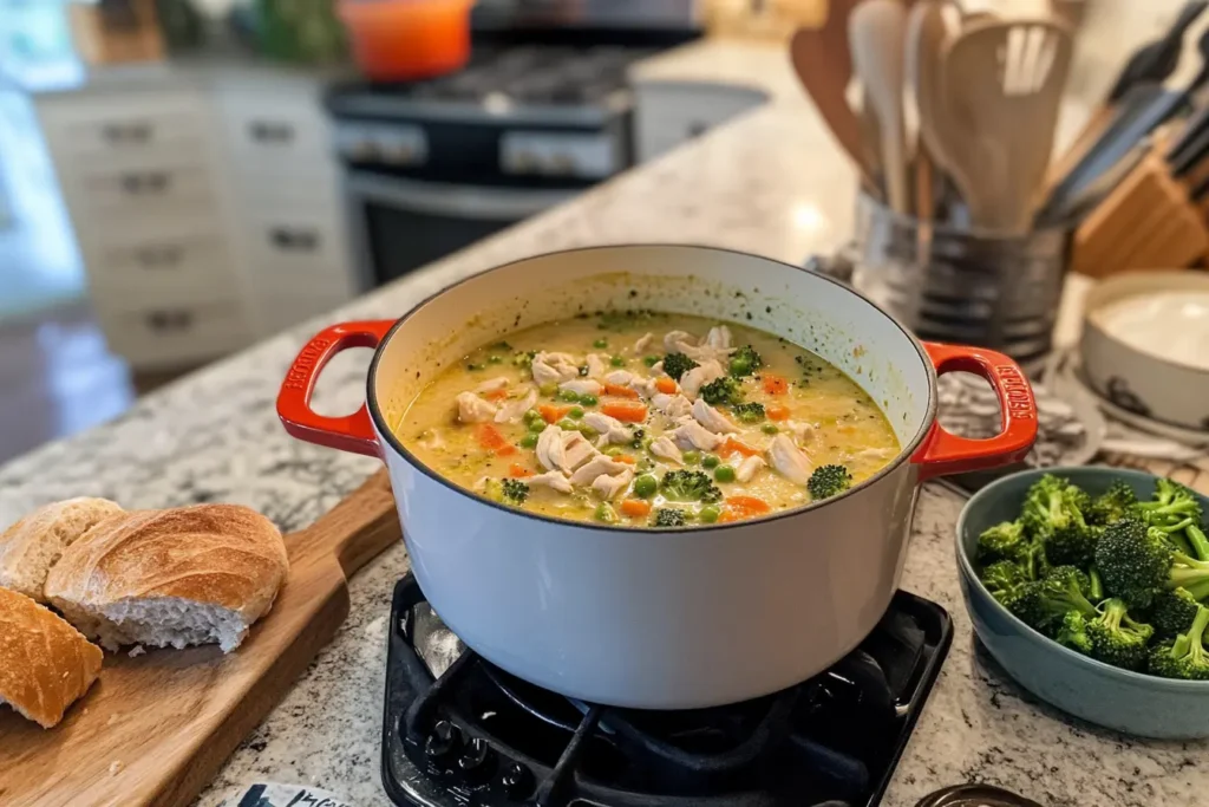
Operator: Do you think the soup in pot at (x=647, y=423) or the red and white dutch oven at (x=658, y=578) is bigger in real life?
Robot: I think the red and white dutch oven.
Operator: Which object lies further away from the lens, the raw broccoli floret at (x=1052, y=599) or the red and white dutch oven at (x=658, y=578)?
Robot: The raw broccoli floret, by depth.
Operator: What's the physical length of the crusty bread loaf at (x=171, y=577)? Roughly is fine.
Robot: I'd say 11cm.
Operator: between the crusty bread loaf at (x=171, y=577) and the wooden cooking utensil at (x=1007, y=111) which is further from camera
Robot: The wooden cooking utensil, it's more distant.
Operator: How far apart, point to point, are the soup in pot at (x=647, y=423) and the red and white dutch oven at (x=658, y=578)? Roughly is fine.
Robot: Roughly 19cm.
